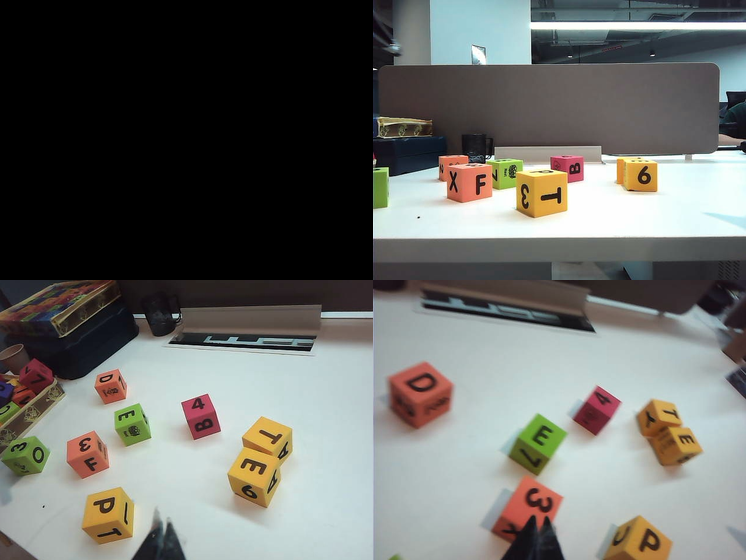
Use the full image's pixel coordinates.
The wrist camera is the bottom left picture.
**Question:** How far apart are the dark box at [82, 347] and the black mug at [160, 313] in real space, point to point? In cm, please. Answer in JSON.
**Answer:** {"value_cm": 23.2}

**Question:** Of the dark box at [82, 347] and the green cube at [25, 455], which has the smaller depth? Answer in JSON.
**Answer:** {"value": "green cube"}

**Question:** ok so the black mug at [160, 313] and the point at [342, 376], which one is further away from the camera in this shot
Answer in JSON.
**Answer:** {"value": "black mug at [160, 313]"}

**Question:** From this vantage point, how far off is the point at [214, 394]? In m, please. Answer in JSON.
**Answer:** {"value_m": 0.564}

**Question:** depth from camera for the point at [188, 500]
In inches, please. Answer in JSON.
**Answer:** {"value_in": 16.0}

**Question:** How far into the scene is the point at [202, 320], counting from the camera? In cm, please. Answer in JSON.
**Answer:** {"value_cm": 77.1}

